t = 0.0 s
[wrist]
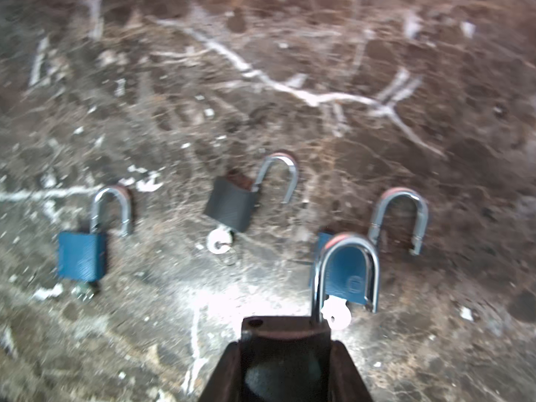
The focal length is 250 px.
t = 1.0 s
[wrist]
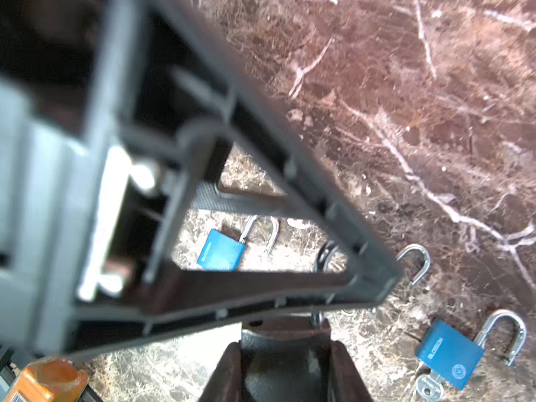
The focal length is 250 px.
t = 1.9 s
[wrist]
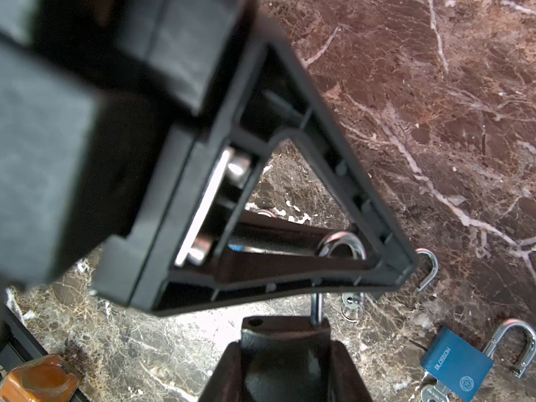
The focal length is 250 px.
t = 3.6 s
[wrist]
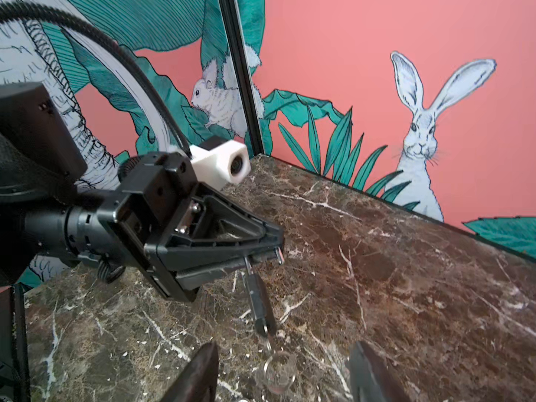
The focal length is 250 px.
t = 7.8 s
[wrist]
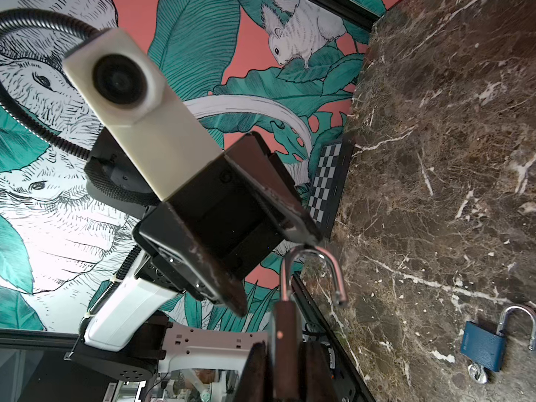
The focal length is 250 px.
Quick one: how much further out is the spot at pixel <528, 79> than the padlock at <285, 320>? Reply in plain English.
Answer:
From the camera, the spot at pixel <528, 79> is more distant than the padlock at <285, 320> by 0.199 meters.
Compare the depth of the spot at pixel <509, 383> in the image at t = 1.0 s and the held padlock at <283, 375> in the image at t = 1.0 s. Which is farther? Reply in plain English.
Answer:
Out of the spot at pixel <509, 383> in the image at t = 1.0 s and the held padlock at <283, 375> in the image at t = 1.0 s, the one further from the camera is the spot at pixel <509, 383> in the image at t = 1.0 s.
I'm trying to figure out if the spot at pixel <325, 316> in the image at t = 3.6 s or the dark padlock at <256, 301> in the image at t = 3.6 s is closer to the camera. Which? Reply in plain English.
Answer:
Comparing the spot at pixel <325, 316> in the image at t = 3.6 s with the dark padlock at <256, 301> in the image at t = 3.6 s, the nearer to the camera is the dark padlock at <256, 301> in the image at t = 3.6 s.
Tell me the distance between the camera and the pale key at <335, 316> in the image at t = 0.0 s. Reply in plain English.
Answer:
The pale key at <335, 316> in the image at t = 0.0 s is at a depth of 0.155 meters.
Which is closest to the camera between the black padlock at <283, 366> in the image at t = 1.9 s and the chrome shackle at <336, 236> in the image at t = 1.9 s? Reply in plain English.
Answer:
Of the black padlock at <283, 366> in the image at t = 1.9 s and the chrome shackle at <336, 236> in the image at t = 1.9 s, the shallower in depth is the black padlock.
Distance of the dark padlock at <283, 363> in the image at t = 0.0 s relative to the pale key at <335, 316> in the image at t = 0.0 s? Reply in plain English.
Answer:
The distance of the pale key at <335, 316> in the image at t = 0.0 s from the dark padlock at <283, 363> in the image at t = 0.0 s is about 0.088 meters.
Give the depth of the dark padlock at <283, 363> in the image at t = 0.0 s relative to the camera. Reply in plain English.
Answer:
Measured from the camera, the dark padlock at <283, 363> in the image at t = 0.0 s is 0.079 meters away.
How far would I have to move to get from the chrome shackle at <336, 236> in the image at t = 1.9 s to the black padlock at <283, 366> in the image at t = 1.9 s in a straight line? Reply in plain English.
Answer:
As the crow flies, the chrome shackle at <336, 236> in the image at t = 1.9 s to the black padlock at <283, 366> in the image at t = 1.9 s is 0.047 meters.
